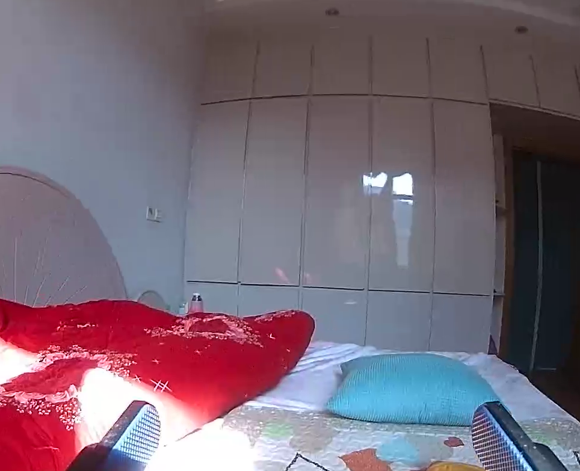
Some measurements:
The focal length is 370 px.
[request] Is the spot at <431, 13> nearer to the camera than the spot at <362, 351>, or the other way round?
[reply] From the camera's viewpoint, the closer of the spot at <362, 351> and the spot at <431, 13> is the spot at <362, 351>.
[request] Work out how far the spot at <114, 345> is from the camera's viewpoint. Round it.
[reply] From where the picture was taken, the spot at <114, 345> is about 0.8 m away.
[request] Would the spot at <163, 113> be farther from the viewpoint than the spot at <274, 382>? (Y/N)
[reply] Y
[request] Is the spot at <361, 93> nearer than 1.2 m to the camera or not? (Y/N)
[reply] N
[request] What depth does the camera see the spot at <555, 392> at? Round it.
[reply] The camera is separated from the spot at <555, 392> by 2.1 m.
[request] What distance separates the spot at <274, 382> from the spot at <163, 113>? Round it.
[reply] In the real scene, the spot at <274, 382> and the spot at <163, 113> are separated by 1.9 m, point to point.
